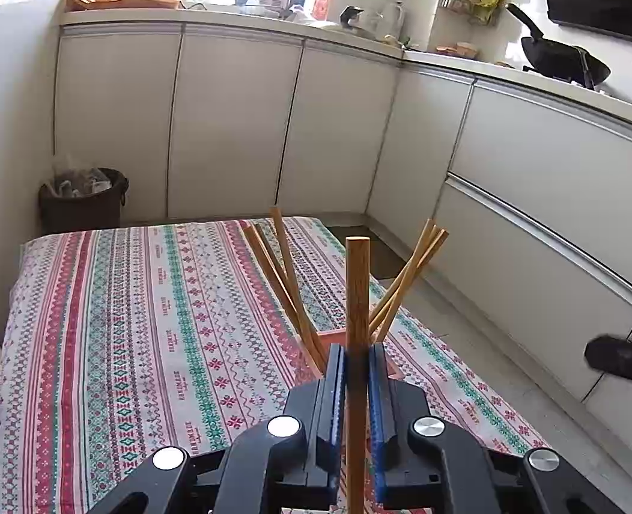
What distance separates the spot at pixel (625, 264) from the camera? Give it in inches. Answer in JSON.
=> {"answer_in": 24}
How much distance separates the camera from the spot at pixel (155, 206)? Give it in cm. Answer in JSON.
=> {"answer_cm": 117}
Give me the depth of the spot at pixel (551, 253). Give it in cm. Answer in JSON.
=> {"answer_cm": 80}
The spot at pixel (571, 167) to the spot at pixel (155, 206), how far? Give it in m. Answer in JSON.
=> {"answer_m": 1.24}
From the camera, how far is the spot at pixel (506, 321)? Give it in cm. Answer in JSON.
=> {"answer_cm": 94}
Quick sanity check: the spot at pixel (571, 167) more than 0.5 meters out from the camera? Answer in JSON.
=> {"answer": true}
